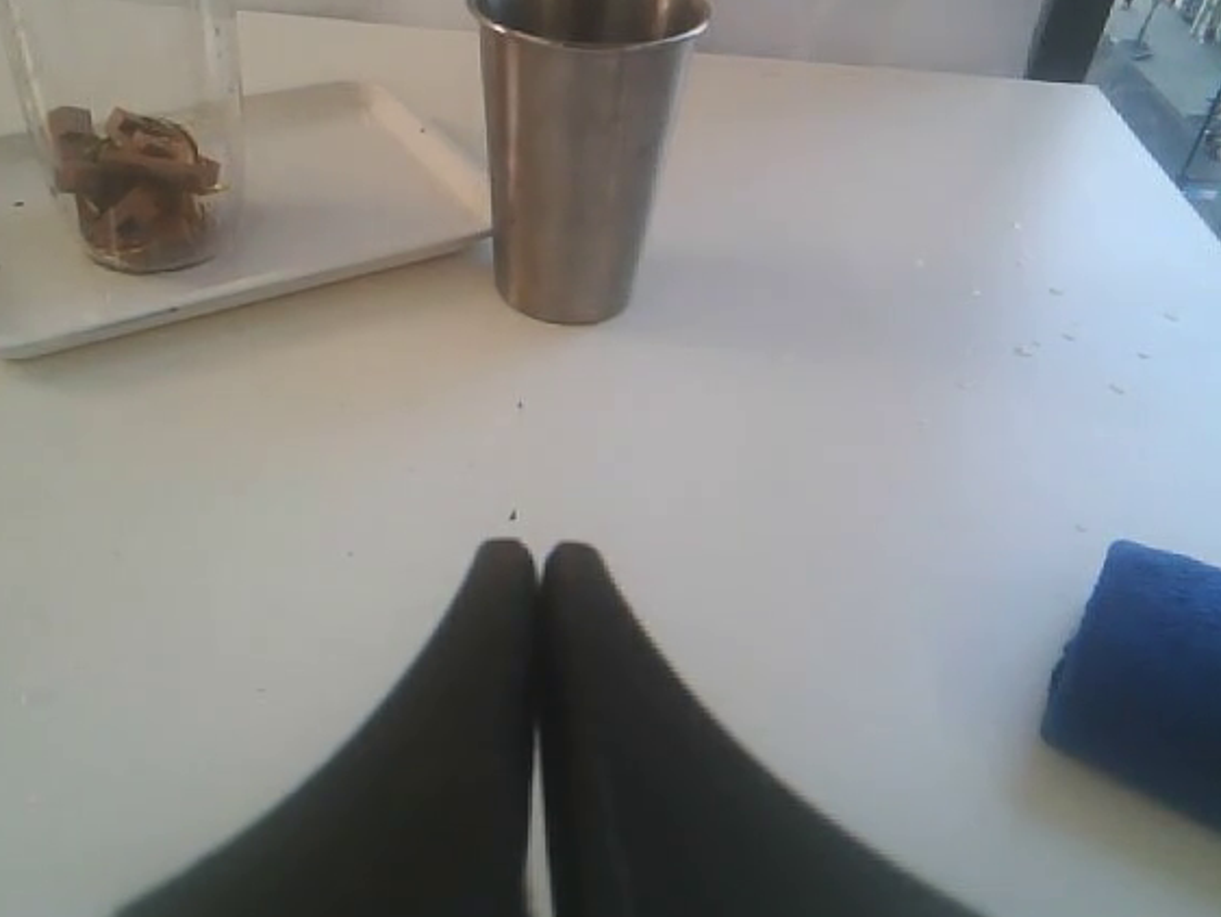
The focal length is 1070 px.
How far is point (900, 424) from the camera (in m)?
0.410
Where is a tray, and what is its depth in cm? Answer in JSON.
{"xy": [344, 183], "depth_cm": 55.2}
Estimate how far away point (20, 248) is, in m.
0.486
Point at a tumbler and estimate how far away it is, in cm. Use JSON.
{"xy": [583, 137], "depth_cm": 38.3}
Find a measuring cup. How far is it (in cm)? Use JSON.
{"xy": [118, 72], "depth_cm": 39.9}
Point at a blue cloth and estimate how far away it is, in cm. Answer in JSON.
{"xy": [1141, 679], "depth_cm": 26.9}
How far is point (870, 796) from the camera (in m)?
0.283
